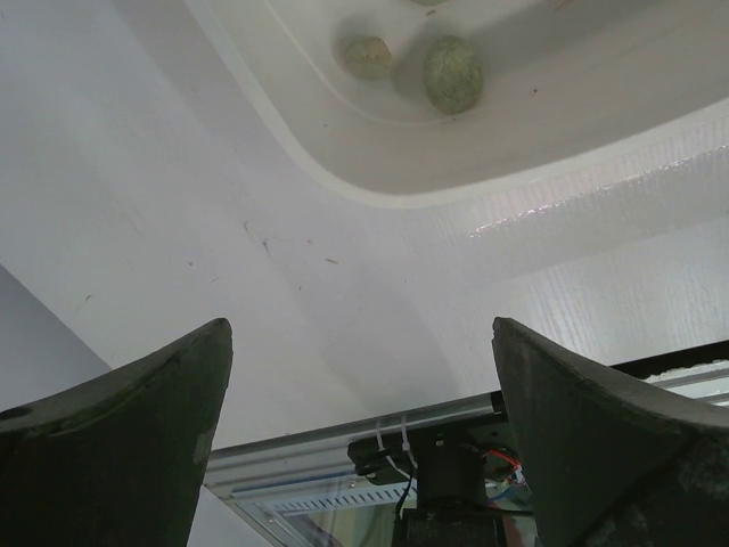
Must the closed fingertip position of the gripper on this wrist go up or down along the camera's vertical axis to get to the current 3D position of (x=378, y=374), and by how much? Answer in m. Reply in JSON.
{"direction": "down", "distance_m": 0.070}

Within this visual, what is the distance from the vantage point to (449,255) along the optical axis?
31.2 cm

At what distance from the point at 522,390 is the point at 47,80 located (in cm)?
32.2

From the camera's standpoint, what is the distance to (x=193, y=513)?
0.379 ft

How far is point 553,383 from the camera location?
0.102 metres

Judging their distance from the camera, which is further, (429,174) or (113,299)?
(113,299)

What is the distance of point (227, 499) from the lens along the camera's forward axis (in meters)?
0.557

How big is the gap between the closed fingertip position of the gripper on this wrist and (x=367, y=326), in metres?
0.212

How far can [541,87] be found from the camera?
22.9 cm

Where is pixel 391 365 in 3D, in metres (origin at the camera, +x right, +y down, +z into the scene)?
(0.020, 0.078, 0.383)

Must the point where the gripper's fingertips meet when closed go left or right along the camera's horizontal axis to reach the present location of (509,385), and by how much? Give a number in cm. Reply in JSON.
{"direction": "right", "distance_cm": 4.5}

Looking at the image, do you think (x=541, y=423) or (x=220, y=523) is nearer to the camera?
(x=541, y=423)

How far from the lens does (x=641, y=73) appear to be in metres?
0.202

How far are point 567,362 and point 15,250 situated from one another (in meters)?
0.420

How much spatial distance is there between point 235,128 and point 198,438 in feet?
0.688

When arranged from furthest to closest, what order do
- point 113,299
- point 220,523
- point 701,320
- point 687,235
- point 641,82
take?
1. point 220,523
2. point 113,299
3. point 701,320
4. point 687,235
5. point 641,82

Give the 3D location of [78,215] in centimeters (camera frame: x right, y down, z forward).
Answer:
(-21.7, -4.4, 32.9)

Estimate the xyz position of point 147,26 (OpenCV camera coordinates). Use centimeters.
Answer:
(-12.4, -13.9, 24.7)

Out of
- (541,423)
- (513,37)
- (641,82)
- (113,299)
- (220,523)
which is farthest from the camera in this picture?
(220,523)

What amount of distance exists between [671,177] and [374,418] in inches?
12.45

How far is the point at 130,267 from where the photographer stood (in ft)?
1.155

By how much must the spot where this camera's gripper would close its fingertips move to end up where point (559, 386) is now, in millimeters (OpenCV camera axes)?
(45, 7, -51)

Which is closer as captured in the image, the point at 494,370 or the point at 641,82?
the point at 641,82

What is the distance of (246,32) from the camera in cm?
18.6

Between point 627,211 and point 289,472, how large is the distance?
428 mm

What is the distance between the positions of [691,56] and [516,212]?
0.389 ft

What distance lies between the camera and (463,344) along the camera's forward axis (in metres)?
0.359
